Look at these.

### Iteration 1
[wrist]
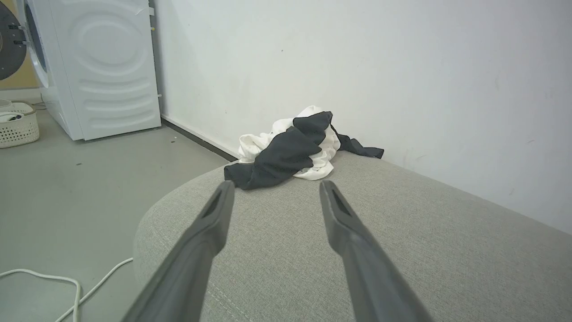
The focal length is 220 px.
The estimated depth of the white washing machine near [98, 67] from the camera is 115.0 centimetres.
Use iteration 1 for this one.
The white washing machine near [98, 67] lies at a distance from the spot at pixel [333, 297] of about 153.1 centimetres.
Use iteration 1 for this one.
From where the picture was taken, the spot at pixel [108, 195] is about 89.8 centimetres away.

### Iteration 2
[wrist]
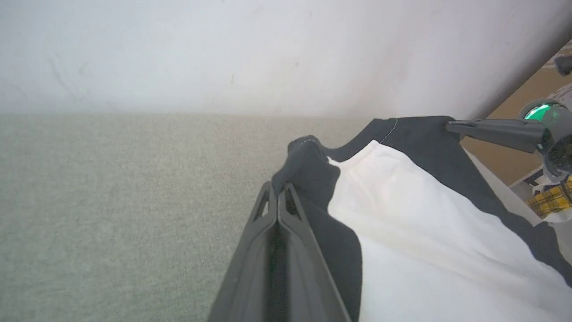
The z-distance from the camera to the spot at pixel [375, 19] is 41.9 centimetres.
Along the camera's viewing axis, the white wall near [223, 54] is 38.0 centimetres out.
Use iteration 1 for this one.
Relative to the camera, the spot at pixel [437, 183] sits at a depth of 41.8 centimetres.
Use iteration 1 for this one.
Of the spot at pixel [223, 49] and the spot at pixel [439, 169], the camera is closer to the spot at pixel [439, 169].
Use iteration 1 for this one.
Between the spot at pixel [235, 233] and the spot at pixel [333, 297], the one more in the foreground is the spot at pixel [333, 297].
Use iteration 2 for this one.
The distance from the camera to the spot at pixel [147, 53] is 34.1 centimetres.
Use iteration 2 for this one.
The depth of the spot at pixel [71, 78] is 32.9 centimetres.
